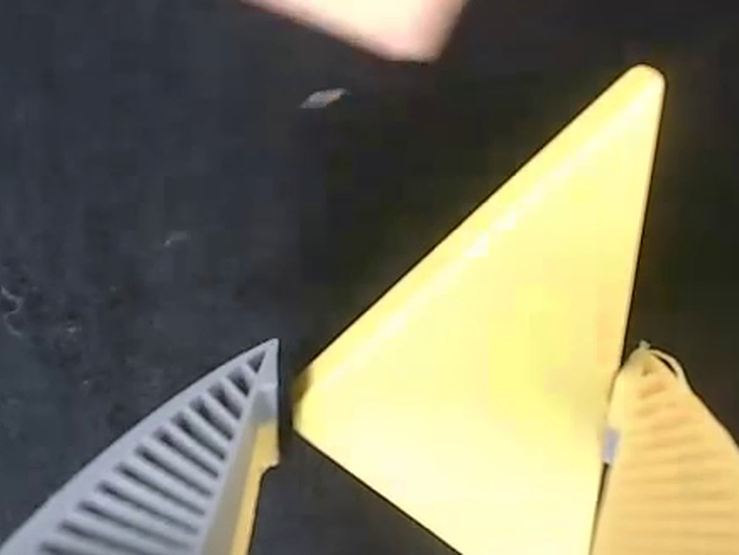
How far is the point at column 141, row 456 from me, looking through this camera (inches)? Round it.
4 in
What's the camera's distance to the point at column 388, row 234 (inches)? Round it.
5 in
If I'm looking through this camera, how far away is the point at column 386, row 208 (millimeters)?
119 mm
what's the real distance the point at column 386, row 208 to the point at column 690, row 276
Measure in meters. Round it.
0.05 m
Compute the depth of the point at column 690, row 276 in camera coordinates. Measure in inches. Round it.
5 in
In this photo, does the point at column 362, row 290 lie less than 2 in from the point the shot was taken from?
No
